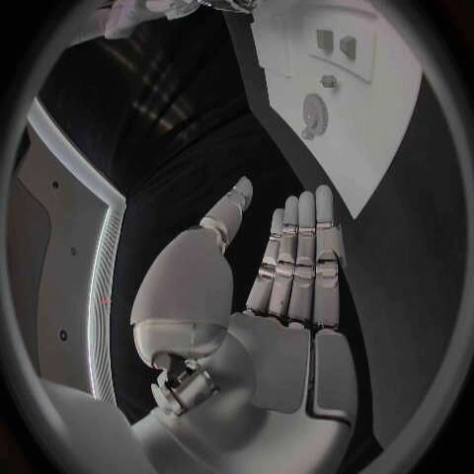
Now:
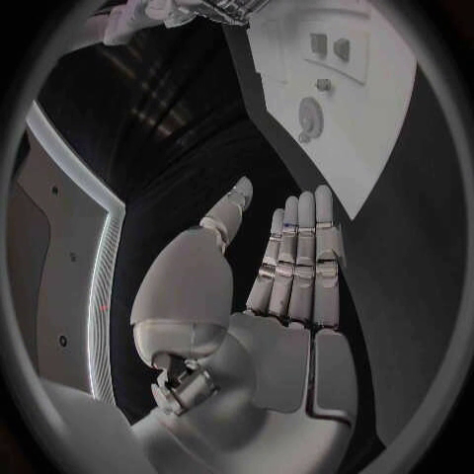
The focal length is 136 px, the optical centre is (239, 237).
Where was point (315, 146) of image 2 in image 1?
[319, 143]
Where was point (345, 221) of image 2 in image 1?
[346, 221]
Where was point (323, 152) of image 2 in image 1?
[326, 150]
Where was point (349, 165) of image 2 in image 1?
[353, 164]
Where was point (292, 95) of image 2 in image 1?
[296, 90]
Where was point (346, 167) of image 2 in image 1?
[349, 166]
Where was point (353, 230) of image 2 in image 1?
[354, 230]
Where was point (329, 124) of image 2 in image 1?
[333, 122]
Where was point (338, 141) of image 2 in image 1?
[342, 139]
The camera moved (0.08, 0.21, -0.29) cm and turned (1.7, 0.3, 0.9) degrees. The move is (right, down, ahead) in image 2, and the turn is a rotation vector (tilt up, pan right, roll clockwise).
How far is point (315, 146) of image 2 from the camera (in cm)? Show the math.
Match in image 1: (319, 143)
Lens distortion: too large to triangulate
Estimated depth: about 22.3 cm
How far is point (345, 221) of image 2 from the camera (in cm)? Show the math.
Match in image 1: (346, 221)
Lens distortion: too large to triangulate
Estimated depth: about 21.9 cm
